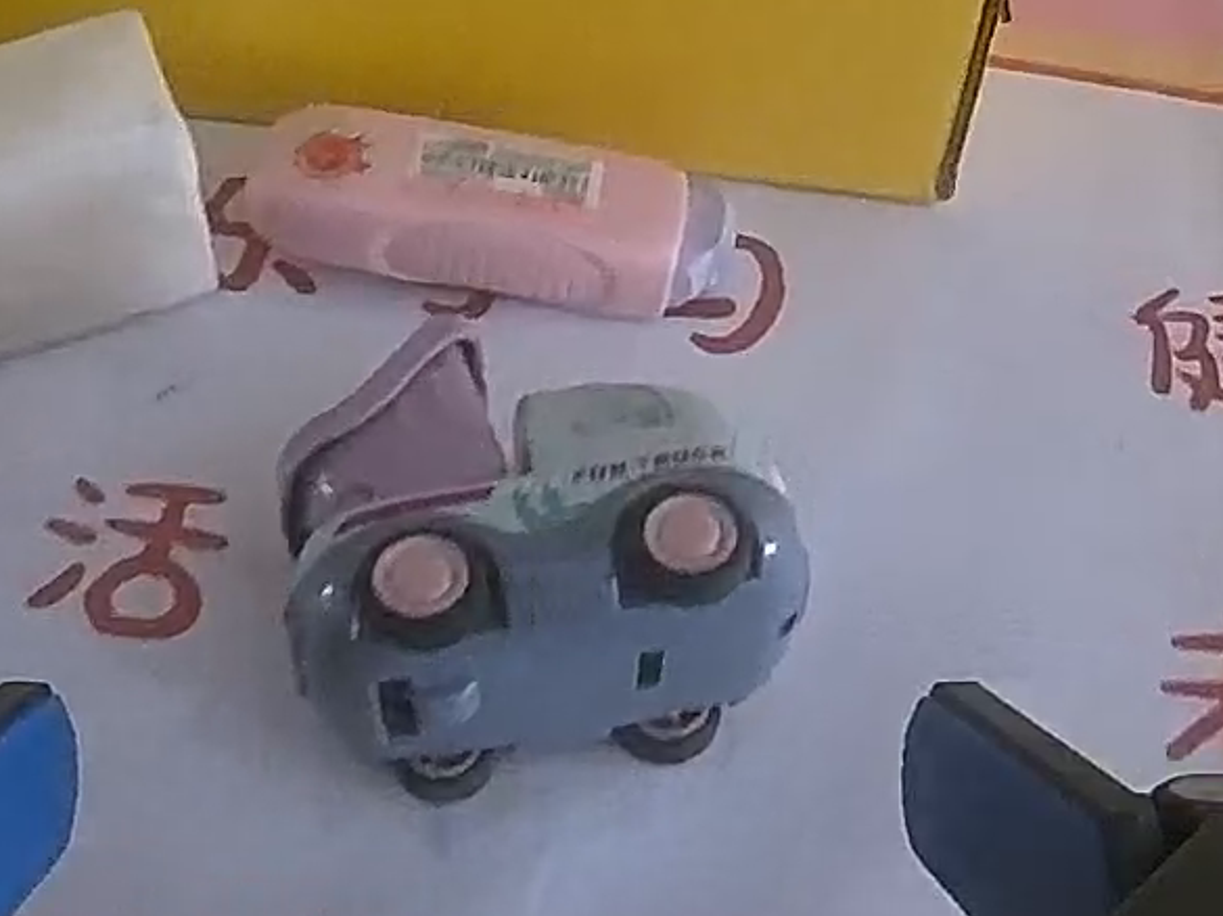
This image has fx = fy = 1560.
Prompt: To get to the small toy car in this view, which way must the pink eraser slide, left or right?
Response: right

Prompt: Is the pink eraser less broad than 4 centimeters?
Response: yes

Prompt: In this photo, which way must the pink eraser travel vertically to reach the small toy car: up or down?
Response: down

